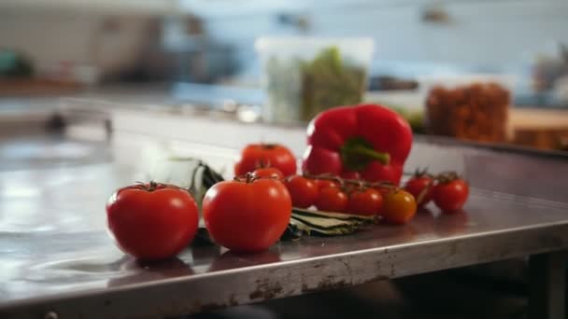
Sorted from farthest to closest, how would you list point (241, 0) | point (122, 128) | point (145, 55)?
point (145, 55) → point (241, 0) → point (122, 128)

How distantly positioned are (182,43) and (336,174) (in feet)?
10.7

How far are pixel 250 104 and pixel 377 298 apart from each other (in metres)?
1.16

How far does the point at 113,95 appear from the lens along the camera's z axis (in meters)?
3.06

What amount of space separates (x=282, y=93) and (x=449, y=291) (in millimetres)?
594

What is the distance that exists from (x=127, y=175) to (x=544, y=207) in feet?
2.62

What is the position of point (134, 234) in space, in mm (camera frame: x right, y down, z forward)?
(-150, 75, 762)

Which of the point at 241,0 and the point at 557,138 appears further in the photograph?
the point at 241,0

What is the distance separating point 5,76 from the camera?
12.9 feet

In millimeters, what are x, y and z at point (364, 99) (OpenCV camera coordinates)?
(170, -127, 1600)

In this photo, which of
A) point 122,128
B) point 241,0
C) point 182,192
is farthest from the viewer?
point 241,0

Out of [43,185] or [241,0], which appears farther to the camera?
[241,0]

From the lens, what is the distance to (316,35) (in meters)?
3.69

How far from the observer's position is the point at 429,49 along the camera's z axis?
3236mm

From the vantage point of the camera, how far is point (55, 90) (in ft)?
11.8

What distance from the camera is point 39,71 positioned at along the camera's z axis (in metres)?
4.16

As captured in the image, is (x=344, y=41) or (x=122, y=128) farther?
(x=122, y=128)

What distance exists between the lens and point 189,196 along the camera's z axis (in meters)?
0.80

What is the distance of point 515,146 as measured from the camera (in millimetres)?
1225

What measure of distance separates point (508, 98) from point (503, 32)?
1.56 metres

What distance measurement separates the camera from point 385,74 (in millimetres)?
3346

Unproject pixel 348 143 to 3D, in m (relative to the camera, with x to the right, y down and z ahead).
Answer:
(0.10, -0.02, 1.12)

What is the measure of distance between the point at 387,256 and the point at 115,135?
1.48m
